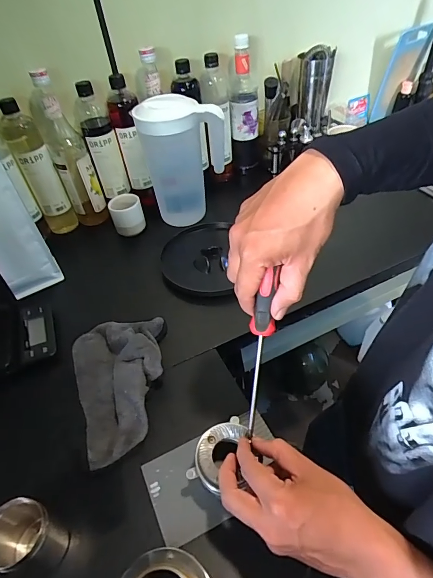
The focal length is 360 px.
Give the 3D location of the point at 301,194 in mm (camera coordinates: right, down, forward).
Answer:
(69, -77, 291)

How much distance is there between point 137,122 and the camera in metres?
0.63

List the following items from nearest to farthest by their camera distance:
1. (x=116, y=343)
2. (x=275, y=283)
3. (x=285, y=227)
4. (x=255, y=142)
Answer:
(x=285, y=227), (x=275, y=283), (x=116, y=343), (x=255, y=142)

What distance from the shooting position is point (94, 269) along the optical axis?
726 mm

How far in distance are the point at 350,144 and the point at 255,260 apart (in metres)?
0.12

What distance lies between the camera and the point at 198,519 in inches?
15.75

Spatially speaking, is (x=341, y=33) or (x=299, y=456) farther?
(x=341, y=33)

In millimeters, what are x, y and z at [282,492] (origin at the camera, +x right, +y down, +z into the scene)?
(57, 175, 309)

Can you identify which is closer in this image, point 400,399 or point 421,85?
point 400,399

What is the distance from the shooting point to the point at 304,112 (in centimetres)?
95.9

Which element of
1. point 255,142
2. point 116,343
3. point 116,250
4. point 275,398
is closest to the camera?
point 116,343

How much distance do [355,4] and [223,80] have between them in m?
0.46

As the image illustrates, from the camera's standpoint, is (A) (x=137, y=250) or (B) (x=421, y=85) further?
(B) (x=421, y=85)

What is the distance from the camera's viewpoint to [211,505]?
409 mm

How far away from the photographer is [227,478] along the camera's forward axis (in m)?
0.36

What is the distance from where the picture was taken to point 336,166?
284 millimetres

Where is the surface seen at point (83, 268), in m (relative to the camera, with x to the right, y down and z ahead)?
(-0.268, -0.042, 0.722)

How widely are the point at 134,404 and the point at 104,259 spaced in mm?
375

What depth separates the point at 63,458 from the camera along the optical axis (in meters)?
0.45

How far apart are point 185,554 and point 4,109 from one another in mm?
734

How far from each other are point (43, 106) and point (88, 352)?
17.87 inches

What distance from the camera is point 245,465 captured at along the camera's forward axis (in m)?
0.35

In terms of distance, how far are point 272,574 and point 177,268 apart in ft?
1.55
